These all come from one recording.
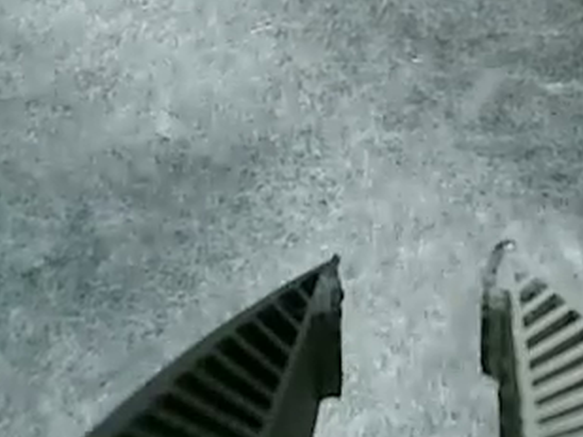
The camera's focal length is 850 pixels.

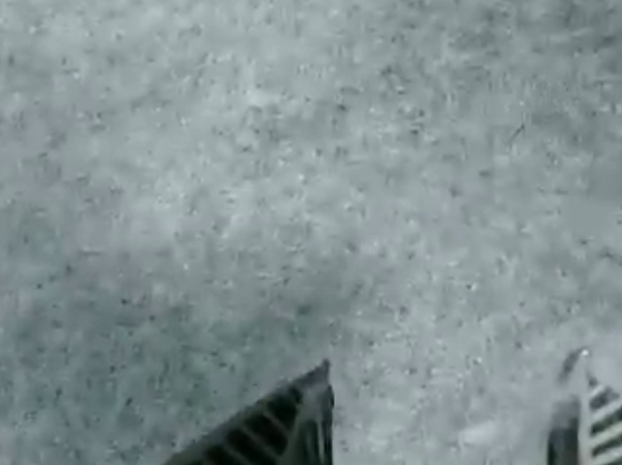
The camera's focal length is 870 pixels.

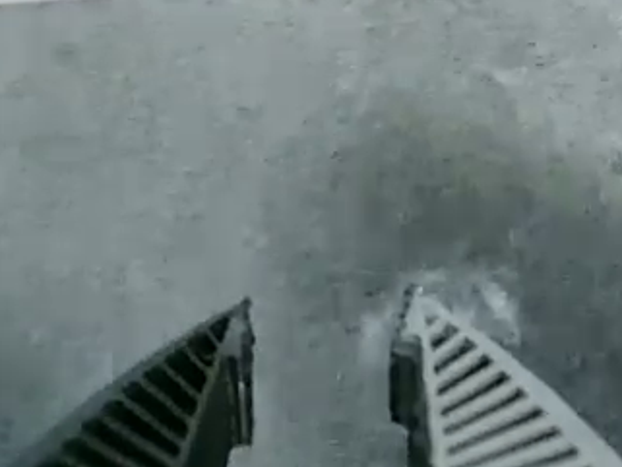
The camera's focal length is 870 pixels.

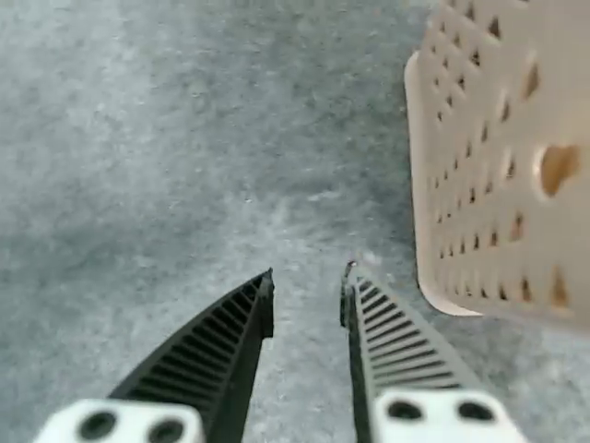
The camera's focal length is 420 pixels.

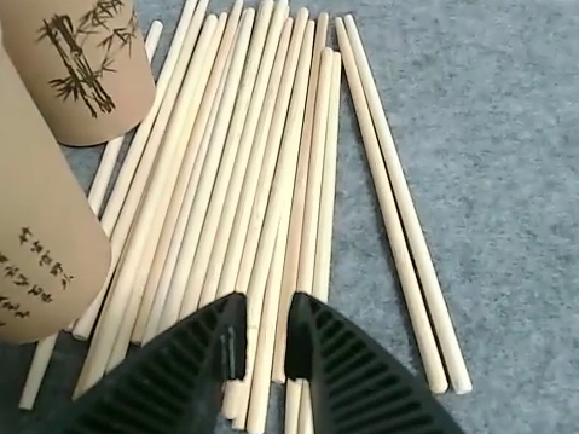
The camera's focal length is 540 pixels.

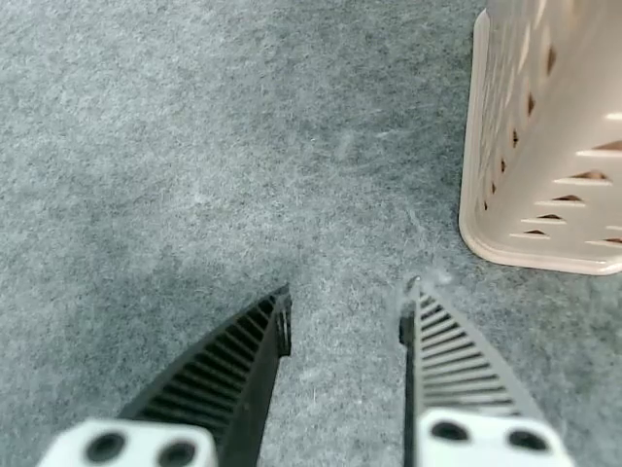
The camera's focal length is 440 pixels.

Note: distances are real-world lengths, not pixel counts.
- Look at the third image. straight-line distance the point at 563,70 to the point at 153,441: 330mm
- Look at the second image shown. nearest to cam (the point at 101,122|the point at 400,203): The point at 400,203
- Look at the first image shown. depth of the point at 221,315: 205mm
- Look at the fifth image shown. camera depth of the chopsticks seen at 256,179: 222mm
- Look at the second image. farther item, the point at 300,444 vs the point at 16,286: The point at 16,286
